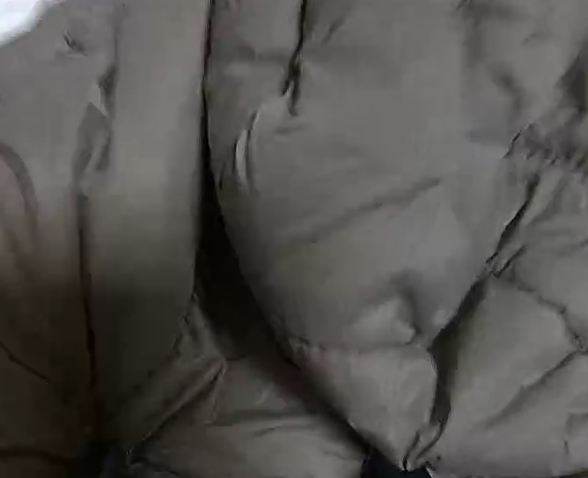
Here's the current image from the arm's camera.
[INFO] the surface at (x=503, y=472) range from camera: 10.6 cm
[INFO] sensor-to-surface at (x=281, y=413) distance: 10.8 cm
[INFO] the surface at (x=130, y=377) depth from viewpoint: 10.8 cm
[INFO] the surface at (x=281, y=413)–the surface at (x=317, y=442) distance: 1.0 cm
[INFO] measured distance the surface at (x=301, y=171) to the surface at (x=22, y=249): 6.5 cm
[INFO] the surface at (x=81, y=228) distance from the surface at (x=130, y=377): 3.5 cm
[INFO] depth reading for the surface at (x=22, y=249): 11.2 cm
